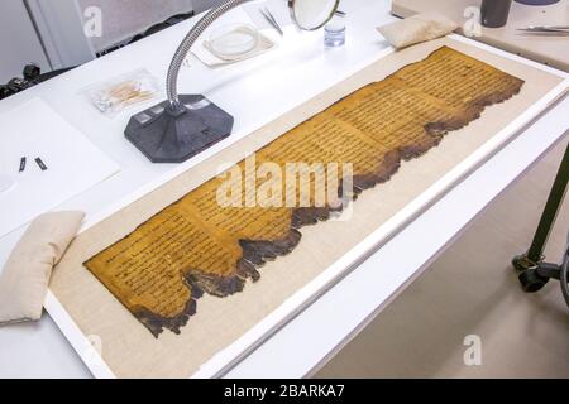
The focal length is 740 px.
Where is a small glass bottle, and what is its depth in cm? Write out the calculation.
Location: (335, 32)
Edges: (330, 47), (340, 13)
Size in pixels = sqrt((340 - 330)**2 + (47 - 13)**2) = 35 px
Real size ~ 7.7 cm
Depth = focal length * real size / size in pixels = 740 * 7.7 / 35 = 162.8 cm
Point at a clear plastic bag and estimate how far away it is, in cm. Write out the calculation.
Location: (123, 92)
Edges: (90, 100), (157, 82)
Size in pixels = sqrt((157 - 90)**2 + (100 - 82)**2) = 69 px
Real size ~ 14.3 cm
Depth = focal length * real size / size in pixels = 740 * 14.3 / 69 = 153.4 cm
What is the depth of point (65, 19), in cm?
169.6
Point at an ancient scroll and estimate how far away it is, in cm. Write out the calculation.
Location: (267, 210)
Edges: (119, 297), (487, 66)
Size in pixels = sqrt((487 - 119)**2 + (297 - 66)**2) = 434 px
Real size ~ 73.6 cm
Depth = focal length * real size / size in pixels = 740 * 73.6 / 434 = 125.5 cm
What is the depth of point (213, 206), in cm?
124.9
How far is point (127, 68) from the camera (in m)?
1.602
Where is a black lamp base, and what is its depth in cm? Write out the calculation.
Location: (178, 129)
Edges: (127, 138), (233, 119)
Size in pixels = sqrt((233 - 127)**2 + (138 - 119)**2) = 108 px
Real size ~ 20.2 cm
Depth = focal length * real size / size in pixels = 740 * 20.2 / 108 = 138.4 cm
